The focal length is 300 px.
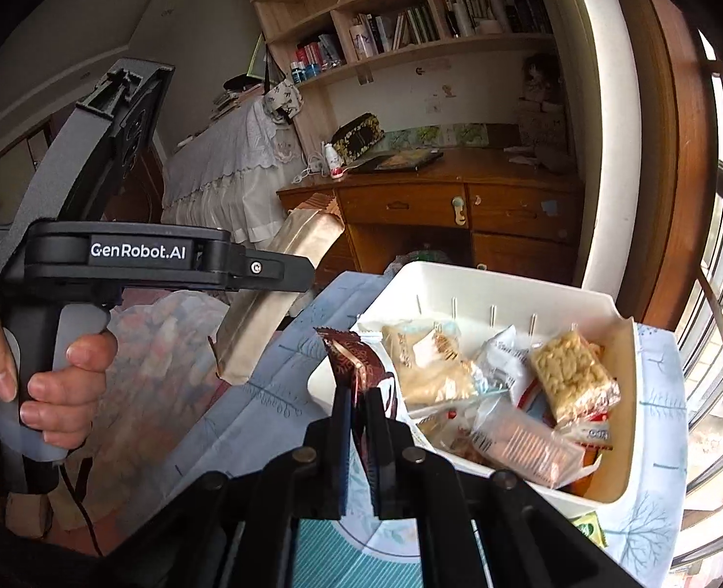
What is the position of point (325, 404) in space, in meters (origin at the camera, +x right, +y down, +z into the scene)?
(-0.034, 0.102, 0.264)

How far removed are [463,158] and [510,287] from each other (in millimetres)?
807

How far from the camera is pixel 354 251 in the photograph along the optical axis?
1235 mm

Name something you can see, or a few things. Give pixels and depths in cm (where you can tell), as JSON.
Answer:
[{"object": "small green packet", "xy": [587, 523]}, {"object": "dark brown wrapped snack", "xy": [356, 362], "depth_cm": 12.5}, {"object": "white bin", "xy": [619, 421]}]

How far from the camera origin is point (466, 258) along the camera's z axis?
1335 mm

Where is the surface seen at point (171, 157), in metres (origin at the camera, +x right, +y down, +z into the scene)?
(-1.458, -1.099, 1.805)

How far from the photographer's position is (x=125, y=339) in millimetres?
887

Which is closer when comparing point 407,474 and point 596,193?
point 407,474

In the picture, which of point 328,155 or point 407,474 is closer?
point 407,474

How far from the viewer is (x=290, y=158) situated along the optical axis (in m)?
1.350

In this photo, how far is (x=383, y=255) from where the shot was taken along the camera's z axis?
1386 mm

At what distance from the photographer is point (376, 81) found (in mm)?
1187

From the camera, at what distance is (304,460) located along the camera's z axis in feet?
0.230

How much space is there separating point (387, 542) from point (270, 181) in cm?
144.2

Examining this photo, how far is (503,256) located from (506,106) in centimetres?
69.5

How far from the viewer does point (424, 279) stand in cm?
42.2

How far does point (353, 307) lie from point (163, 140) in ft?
10.412

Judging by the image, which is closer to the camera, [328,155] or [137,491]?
[137,491]
